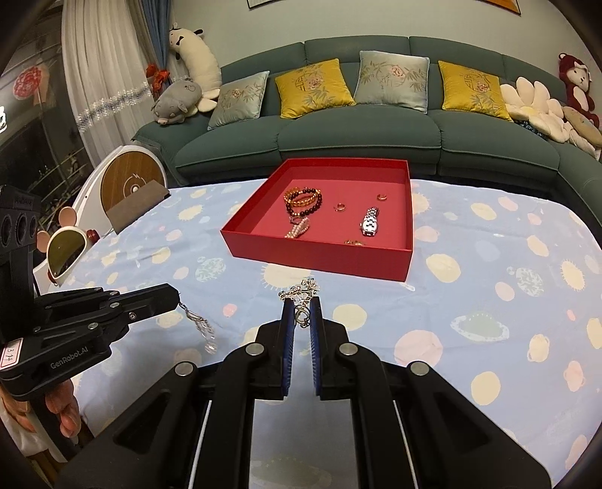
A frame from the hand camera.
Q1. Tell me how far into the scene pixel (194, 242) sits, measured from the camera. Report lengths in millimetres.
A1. ~380 mm.

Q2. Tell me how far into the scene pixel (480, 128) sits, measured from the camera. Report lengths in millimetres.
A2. ~673 mm.

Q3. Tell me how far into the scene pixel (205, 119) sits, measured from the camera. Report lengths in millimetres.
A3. ~1360 mm.

